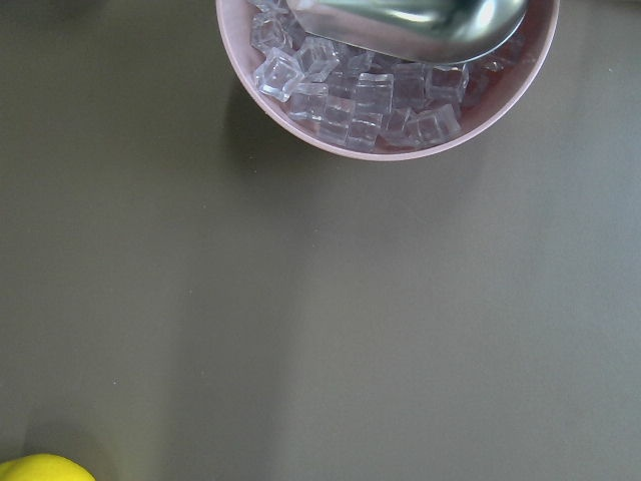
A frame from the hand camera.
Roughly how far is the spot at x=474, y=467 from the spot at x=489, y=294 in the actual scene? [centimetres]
Close to 13.6 centimetres.
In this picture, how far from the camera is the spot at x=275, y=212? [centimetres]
It's roughly 36.8 centimetres from the lens.
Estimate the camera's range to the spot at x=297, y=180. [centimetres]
The depth is 36.8 centimetres.
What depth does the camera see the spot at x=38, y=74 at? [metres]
It's about 0.376 metres away.
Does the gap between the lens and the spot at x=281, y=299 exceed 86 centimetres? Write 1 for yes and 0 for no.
0
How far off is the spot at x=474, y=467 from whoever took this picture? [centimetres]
Around 36.1 centimetres.
